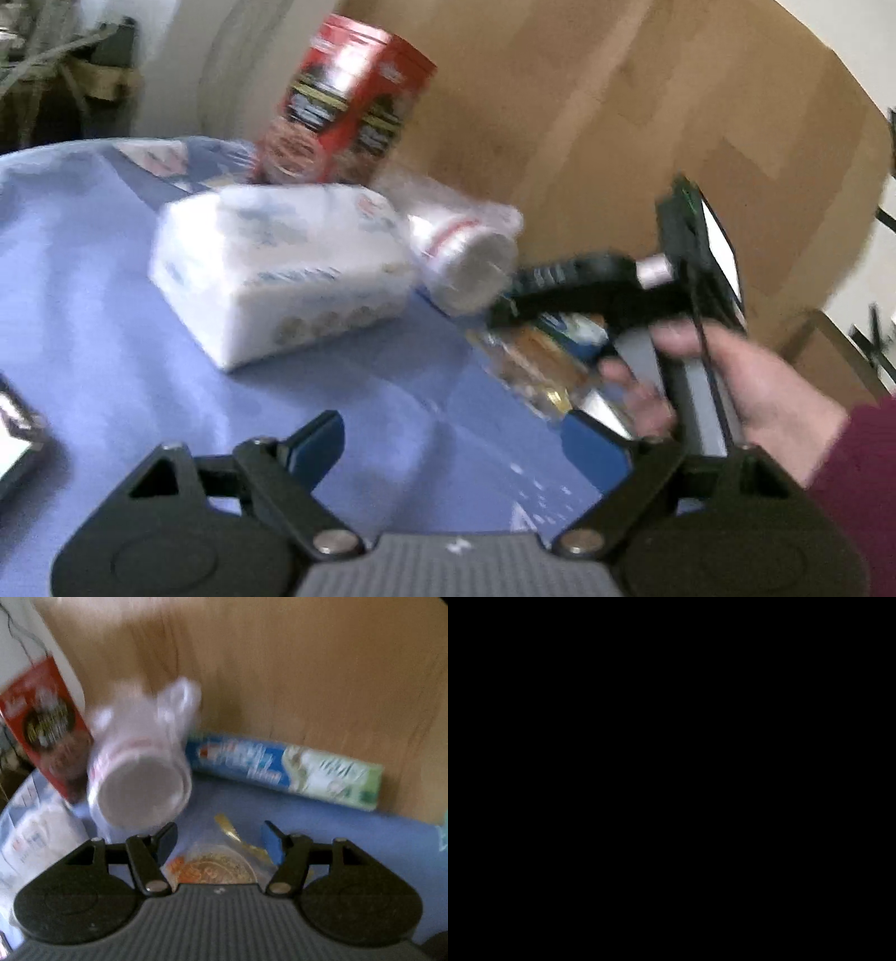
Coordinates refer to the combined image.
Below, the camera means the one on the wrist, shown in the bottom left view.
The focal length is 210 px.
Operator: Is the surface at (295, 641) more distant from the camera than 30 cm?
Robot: No.
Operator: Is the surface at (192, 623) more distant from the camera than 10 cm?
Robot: Yes.
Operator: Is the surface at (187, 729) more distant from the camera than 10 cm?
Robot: Yes.
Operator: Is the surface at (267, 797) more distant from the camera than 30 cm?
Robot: No.
